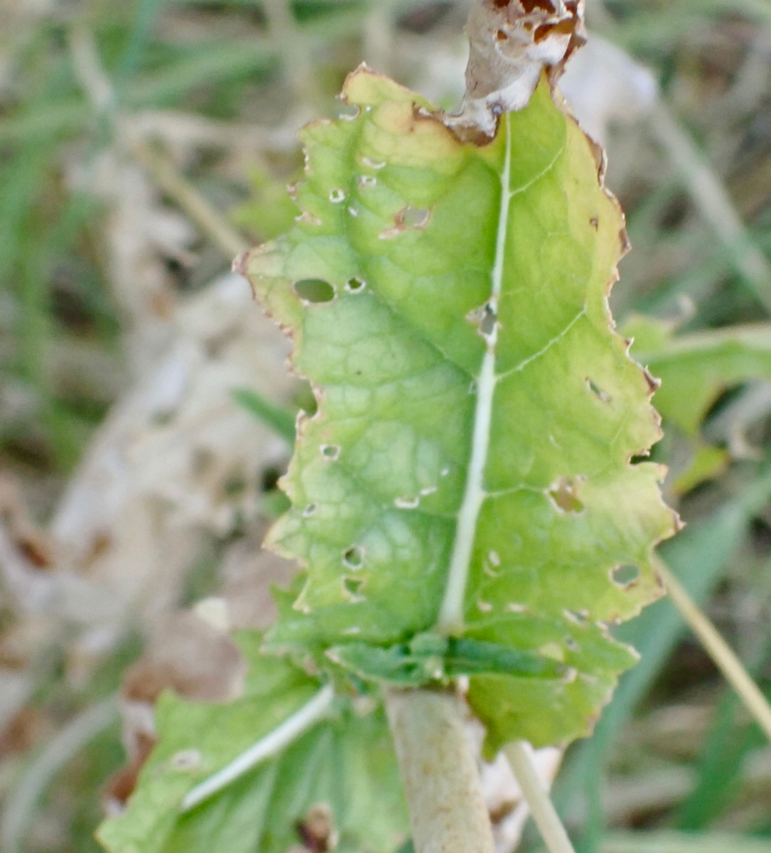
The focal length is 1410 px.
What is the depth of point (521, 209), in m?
0.123
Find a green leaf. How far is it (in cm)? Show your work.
Position in the image: (464, 402)
Edges: (408, 90), (520, 735)
Apparent size = √((520 - 408)² + (735 - 90)²) = 655 px
True size ≈ 6.1 cm
Depth = focal length × true size / apparent size = 1410 × 6.1 / 655 = 13.1 cm
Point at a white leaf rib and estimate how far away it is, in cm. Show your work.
Position in the image: (480, 429)
Edges: (454, 634), (509, 118)
Apparent size = √((509 - 454)² + (634 - 118)²) = 519 px
True size ≈ 5.0 cm
Depth = focal length × true size / apparent size = 1410 × 5.0 / 519 = 13.6 cm
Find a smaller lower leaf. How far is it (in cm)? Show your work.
Position in the image: (441, 661)
Edges: (328, 656), (567, 668)
Apparent size = √((567 - 328)² + (668 - 656)²) = 239 px
True size ≈ 2.3 cm
Depth = focal length × true size / apparent size = 1410 × 2.3 / 239 = 13.6 cm
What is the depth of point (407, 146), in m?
0.123
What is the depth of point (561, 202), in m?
0.120
